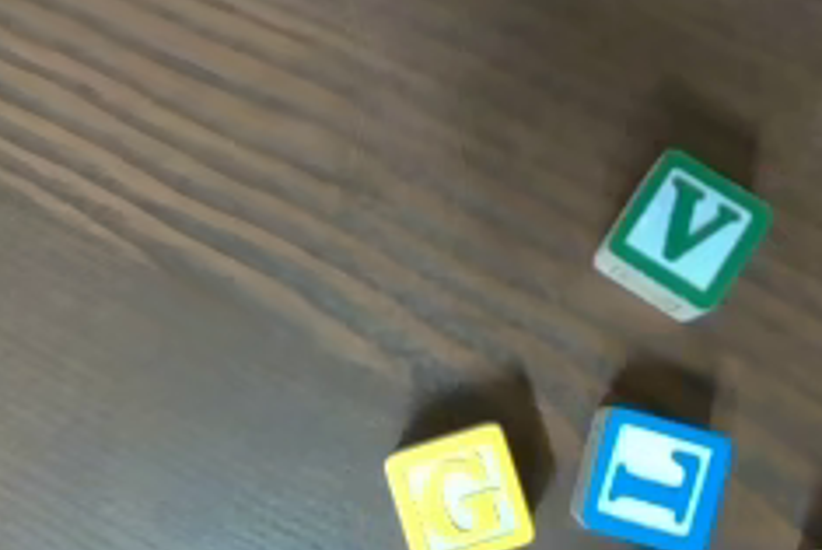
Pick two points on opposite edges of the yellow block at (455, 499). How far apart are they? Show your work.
Actual size ≈ 3.0 cm
Opposite edges: (399, 518), (516, 479)
Size in the image = √((516 - 399)² + (518 - 479)²) = 123 px
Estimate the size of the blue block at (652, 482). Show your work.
Actual size ≈ 3.2 cm
Opposite edges: (586, 464), (717, 500)
Size in the image = √((717 - 586)² + (500 - 464)²) = 136 px
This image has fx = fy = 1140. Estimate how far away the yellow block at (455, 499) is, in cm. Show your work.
Distance from the camera = focal length × actual size / size in the image = 1140 × 3.0 / 123 = 27.8 cm
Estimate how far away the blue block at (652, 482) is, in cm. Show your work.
Distance from the camera = focal length × actual size / size in the image = 1140 × 3.2 / 136 = 26.8 cm
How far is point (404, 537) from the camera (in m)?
0.305
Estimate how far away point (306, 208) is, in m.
0.313
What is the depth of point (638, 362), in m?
0.303
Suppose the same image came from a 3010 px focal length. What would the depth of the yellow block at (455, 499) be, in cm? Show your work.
Distance from the camera = focal length × actual size / size in the image = 3010 × 3.0 / 123 = 73.4 cm
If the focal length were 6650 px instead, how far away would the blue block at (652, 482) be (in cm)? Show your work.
Distance from the camera = focal length × actual size / size in the image = 6650 × 3.2 / 136 = 156.5 cm
